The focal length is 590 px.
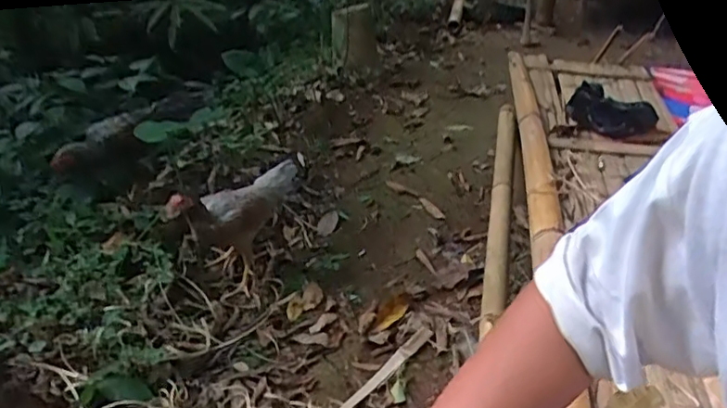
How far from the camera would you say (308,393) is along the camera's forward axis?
4.368 ft

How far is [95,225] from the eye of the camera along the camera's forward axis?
1.753 metres

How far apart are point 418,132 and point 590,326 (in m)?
2.427

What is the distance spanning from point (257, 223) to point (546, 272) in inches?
50.27

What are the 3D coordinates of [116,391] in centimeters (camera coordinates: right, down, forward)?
(-49.4, 37.5, 118.6)

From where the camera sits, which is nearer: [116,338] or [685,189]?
[685,189]

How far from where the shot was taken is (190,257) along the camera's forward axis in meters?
1.699

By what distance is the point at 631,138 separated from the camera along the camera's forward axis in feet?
4.553

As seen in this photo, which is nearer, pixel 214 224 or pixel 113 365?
pixel 113 365

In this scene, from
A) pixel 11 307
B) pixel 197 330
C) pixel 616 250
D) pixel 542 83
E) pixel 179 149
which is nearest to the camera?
pixel 616 250

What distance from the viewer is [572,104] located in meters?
1.502

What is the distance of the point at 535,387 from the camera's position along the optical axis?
413mm

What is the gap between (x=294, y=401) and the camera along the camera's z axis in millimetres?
1310

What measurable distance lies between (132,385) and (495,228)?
0.847m

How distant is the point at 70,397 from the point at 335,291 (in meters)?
0.743

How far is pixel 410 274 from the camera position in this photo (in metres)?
1.756

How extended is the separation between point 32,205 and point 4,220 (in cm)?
17.0

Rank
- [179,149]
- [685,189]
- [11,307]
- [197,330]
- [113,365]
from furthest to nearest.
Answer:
1. [179,149]
2. [197,330]
3. [11,307]
4. [113,365]
5. [685,189]

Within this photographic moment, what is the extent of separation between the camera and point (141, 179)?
7.545 feet

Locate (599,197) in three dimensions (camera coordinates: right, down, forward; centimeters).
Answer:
(47.2, -1.4, 118.9)

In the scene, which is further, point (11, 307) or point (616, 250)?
point (11, 307)

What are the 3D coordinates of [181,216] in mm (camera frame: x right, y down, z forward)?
(-502, 35, 1638)

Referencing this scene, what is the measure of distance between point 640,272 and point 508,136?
149.6cm
